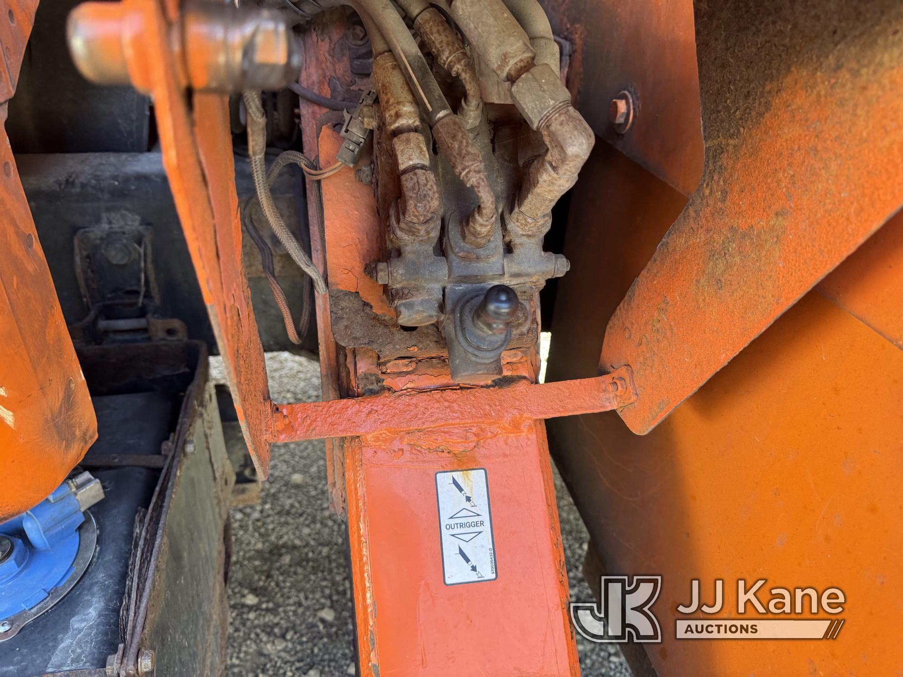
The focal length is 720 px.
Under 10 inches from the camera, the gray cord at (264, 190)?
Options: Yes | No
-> No
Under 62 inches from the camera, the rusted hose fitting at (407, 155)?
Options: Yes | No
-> Yes
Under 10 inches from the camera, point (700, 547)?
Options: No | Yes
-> No
